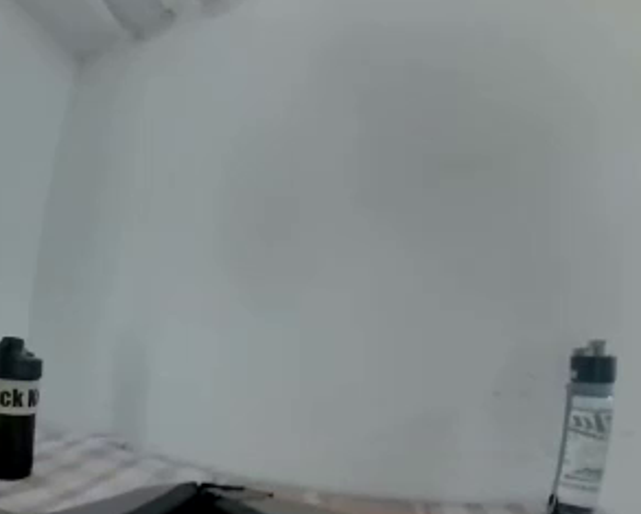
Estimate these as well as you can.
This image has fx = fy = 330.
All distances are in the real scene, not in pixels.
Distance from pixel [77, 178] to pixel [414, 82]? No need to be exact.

Estimated: 0.74 meters.

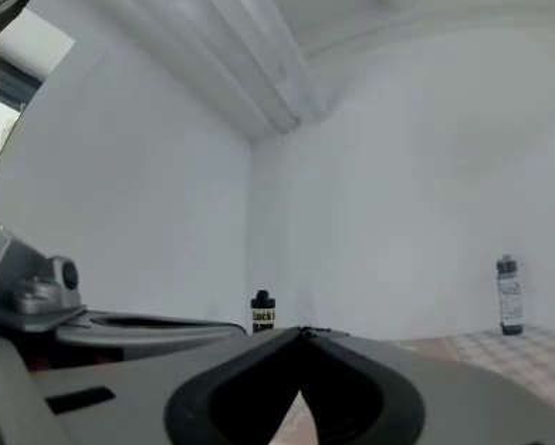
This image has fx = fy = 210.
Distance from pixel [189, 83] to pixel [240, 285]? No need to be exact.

Estimated: 0.96 meters.

